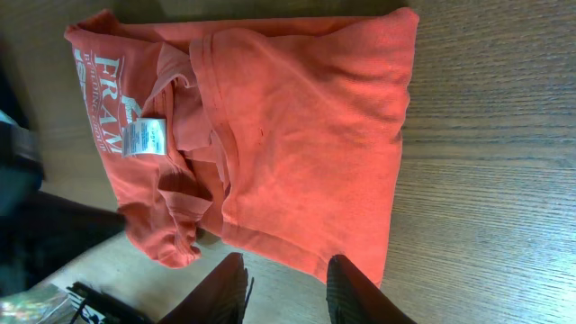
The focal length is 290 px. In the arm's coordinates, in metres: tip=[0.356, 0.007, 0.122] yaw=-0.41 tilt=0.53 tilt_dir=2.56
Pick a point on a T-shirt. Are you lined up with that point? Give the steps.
T-shirt: pixel (276, 93)
Where the gripper would land: (368, 171)
Gap right in the picture ≈ -0.065 m
Gap up in the picture ≈ 0.042 m
Picture right, in the arm's axes = (cos(yaw), sin(yaw)) = (cos(-0.41), sin(-0.41)) = (0.917, -0.399)
Picture up, in the arm's axes = (-sin(yaw), cos(yaw)) = (0.399, 0.917)
Move = gap right × picture right + gap up × picture up = -0.065 × (0.917, -0.399) + 0.042 × (0.399, 0.917) = (-0.043, 0.064) m
Target = tip + move = (0.356, 0.007) + (-0.043, 0.064) = (0.313, 0.071) m
Length of the move = √((-0.043)² + 0.064²) = 0.077 m
Lined up (within 0.02 m)? 0.077 ≥ 0.02, so no
